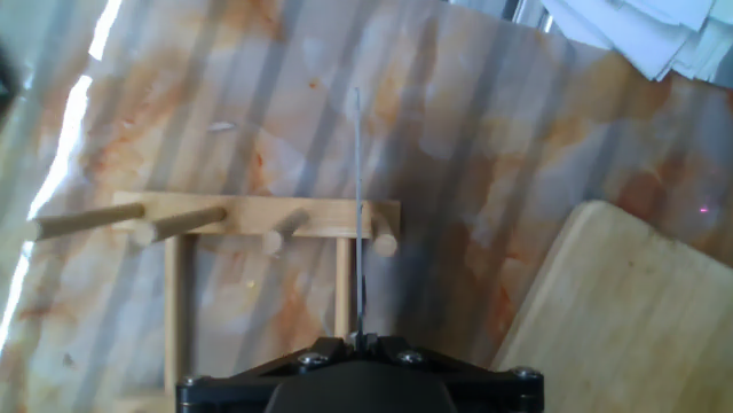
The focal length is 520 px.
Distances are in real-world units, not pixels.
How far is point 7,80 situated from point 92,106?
49 mm

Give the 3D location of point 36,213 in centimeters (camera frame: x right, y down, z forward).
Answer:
(-19.0, 0.7, 29.5)

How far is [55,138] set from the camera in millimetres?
294

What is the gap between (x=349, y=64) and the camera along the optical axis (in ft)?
0.97

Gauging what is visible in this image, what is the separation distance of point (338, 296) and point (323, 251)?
0.090 ft

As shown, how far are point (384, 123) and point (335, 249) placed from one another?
3.09 inches

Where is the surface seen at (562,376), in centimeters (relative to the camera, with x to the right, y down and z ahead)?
(10.7, 9.7, 28.8)

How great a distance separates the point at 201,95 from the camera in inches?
11.63

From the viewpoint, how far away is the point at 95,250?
0.30 metres

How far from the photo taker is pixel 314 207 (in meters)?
0.29

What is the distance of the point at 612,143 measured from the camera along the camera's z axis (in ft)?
0.99

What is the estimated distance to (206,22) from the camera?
29.4cm

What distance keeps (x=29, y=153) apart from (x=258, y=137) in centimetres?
12.9

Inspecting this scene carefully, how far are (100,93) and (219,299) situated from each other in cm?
13.5

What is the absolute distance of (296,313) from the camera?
0.30 m

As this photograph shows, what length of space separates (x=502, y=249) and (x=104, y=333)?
0.23 meters

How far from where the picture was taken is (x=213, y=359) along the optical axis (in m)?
0.30

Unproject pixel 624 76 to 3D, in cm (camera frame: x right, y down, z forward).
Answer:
(14.8, -7.3, 30.2)
